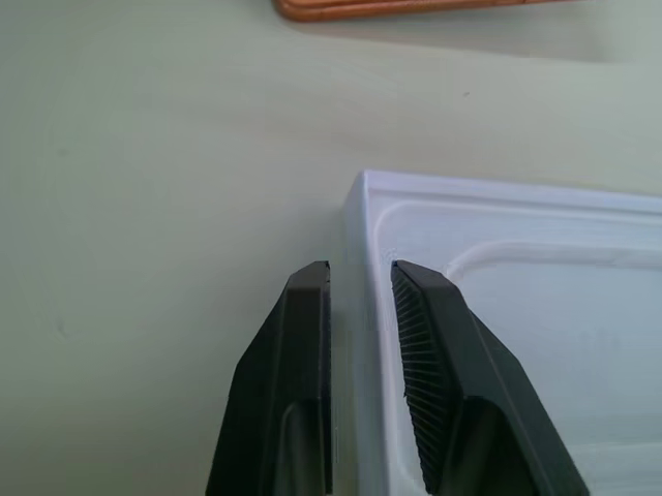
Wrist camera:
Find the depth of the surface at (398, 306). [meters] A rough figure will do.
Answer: 0.09 meters
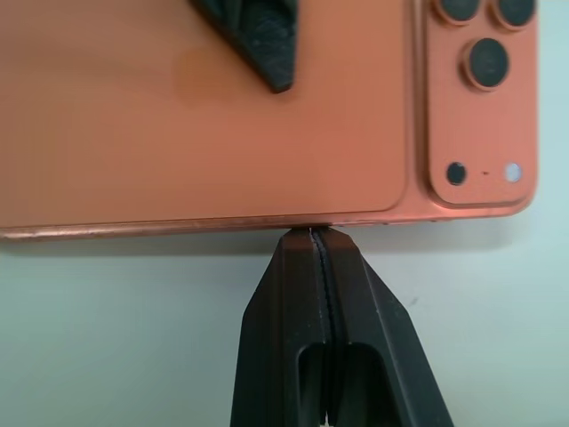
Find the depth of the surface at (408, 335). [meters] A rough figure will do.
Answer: 0.06 meters
